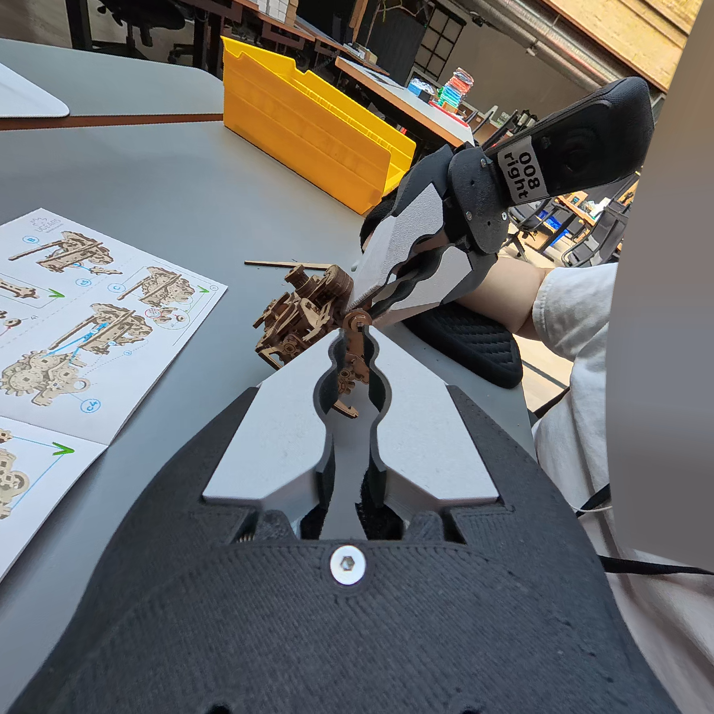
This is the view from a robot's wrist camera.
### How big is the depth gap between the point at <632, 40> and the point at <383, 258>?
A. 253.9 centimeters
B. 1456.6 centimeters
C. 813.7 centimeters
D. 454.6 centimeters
D

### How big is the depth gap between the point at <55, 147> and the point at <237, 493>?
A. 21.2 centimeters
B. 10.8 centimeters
A

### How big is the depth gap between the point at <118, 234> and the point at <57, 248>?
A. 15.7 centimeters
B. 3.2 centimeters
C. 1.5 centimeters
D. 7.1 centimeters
B

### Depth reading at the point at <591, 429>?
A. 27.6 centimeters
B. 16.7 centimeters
A

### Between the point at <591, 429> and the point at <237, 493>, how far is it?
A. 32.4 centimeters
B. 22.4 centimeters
A

